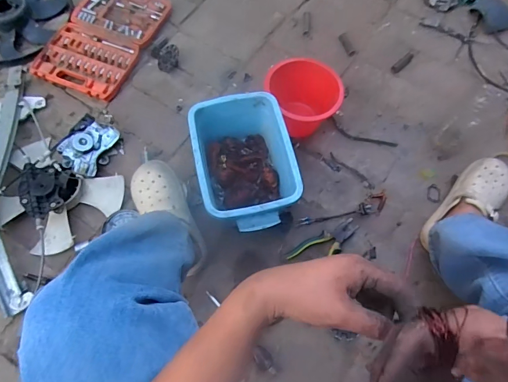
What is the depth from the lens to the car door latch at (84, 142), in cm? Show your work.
Opposite edges: (108, 124), (76, 173)
Actual size parallel to the image plane ~ 14.0 cm
Apparent size = sqrt((108 - 76)**2 + (173 - 124)**2) = 59 px
Focal length ~ 360 px
Distance from the camera = focal length * actual size / apparent size = 360 * 14.0 / 59 = 85.4 cm
